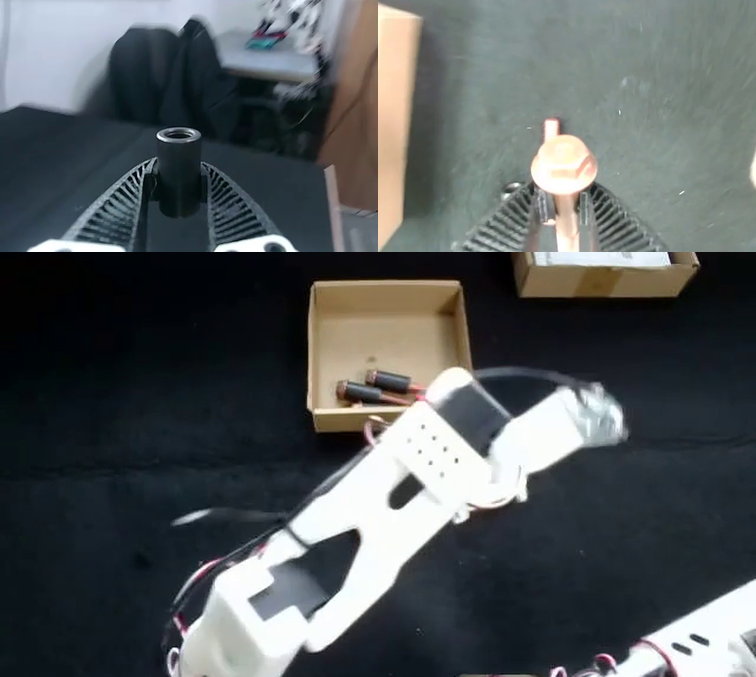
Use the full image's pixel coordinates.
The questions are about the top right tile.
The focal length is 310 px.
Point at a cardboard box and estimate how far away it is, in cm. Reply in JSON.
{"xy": [393, 119], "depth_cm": 18.8}
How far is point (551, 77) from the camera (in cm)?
20.0
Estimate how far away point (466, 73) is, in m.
0.201
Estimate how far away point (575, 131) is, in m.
0.211
